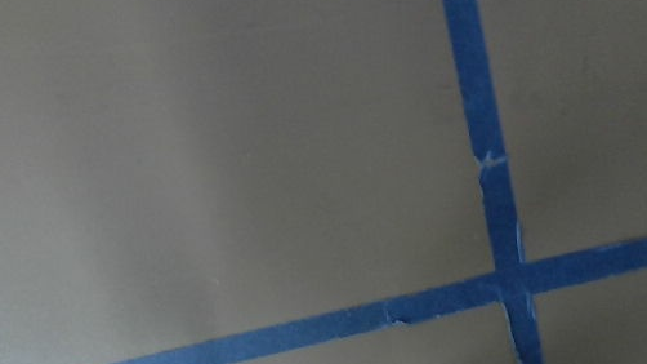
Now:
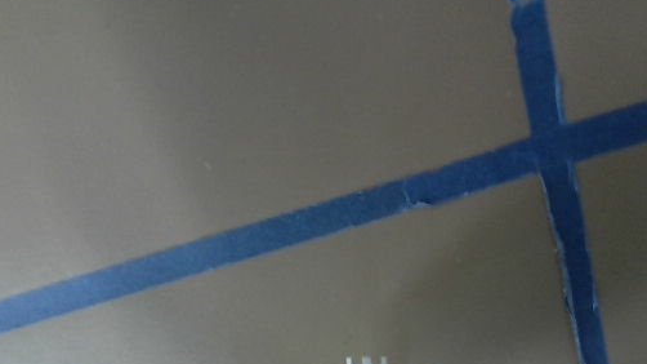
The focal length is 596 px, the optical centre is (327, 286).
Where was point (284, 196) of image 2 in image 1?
[280, 310]
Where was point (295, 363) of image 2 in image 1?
out of view
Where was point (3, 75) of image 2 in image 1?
[45, 197]
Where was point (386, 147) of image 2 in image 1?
[370, 274]
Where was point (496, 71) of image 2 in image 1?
[467, 217]
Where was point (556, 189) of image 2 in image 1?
[516, 316]
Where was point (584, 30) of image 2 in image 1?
[542, 187]
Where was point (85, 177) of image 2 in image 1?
[109, 285]
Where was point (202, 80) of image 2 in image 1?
[216, 211]
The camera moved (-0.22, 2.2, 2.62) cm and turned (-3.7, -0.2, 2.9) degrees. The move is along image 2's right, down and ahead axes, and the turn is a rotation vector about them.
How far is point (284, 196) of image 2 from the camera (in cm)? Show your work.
Same point in image 1: (280, 310)
Lens distortion: small
Without the rotation = (280, 310) rotated by (3.7, 0.2, -2.9) degrees = (282, 274)
Disparity in y = 274 - 196 = 78 px
Pixels from centre = 274 - 286 = -12 px
Depth = (focal length · move down - pixels from centre · move ahead) / disparity = (596 · 2.2 - (-12) · 2.62) / 78 = (1311.2 - (-31.44)) / 78 = 1342.64 / 78 = 17.2 cm
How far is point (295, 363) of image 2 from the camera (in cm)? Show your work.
Same point in image 1: out of view, so can't triangulate
Depth ≈ 18.9 cm
